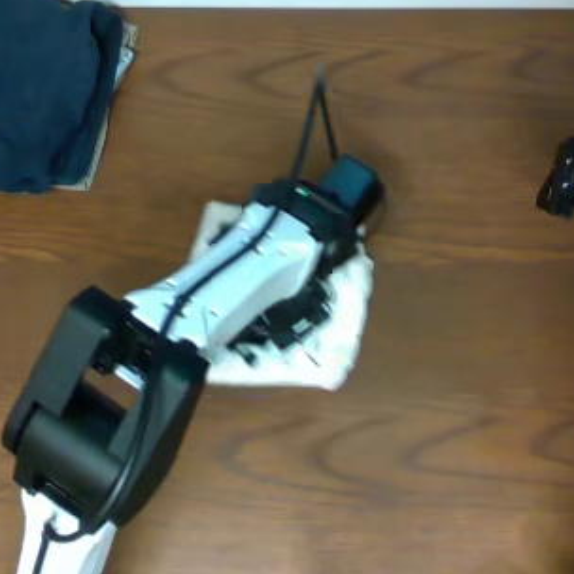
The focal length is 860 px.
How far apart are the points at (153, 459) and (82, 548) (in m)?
0.102
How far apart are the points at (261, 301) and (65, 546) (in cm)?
21.1
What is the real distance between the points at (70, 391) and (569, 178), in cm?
46.3
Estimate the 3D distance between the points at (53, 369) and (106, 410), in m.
0.042
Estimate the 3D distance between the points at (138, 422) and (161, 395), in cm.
2.2
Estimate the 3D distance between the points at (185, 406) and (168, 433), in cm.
1.8
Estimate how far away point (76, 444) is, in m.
0.511
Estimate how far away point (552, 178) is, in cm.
78.0
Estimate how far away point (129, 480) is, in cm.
50.0
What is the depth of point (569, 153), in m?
0.735
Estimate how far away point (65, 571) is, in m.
0.580
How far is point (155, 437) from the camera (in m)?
0.493
